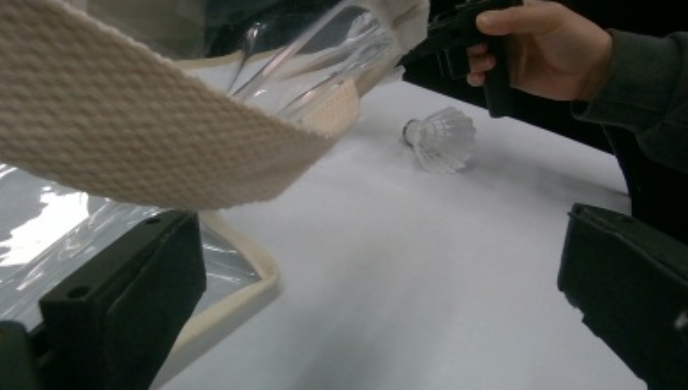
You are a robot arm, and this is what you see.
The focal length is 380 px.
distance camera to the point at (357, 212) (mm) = 273
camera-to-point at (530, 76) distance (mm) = 355
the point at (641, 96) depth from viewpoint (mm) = 314
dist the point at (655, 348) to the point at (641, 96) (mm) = 329
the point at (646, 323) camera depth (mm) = 70
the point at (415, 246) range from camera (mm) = 253
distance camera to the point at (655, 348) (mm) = 69
